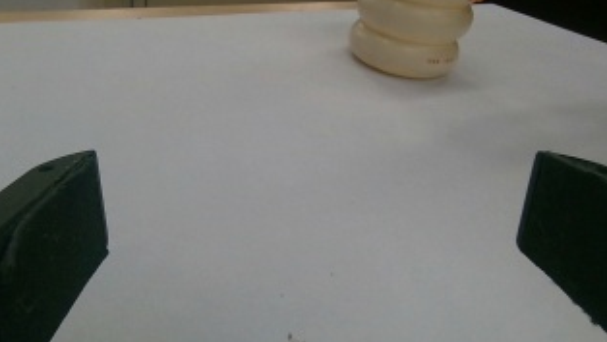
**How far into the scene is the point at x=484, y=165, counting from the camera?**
29 cm

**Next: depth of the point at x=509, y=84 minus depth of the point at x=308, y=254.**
23 cm

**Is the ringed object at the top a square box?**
No, it is rounded, with ring-like bulges.

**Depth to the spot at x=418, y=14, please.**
35 cm

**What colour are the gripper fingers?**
Dark green or black

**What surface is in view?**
A plain white tabletop

